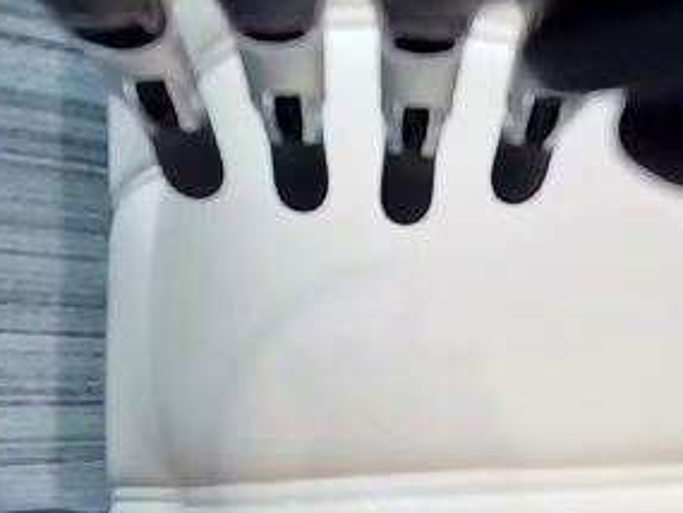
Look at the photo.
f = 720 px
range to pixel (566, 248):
30.1 centimetres
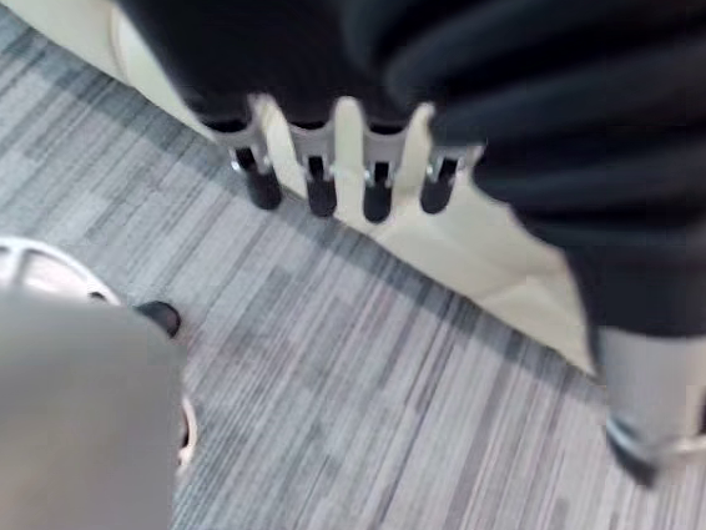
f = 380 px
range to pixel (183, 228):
58.3 centimetres
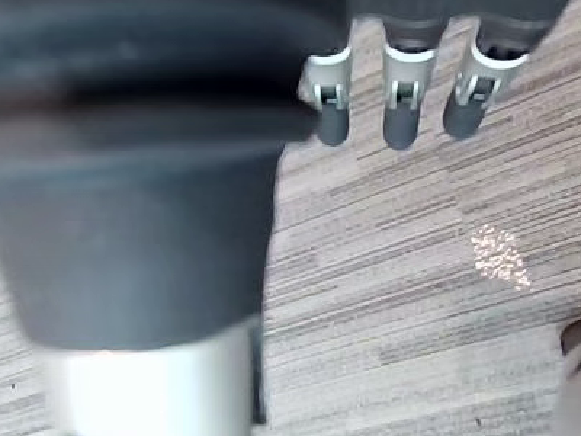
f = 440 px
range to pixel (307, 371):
62.4 centimetres
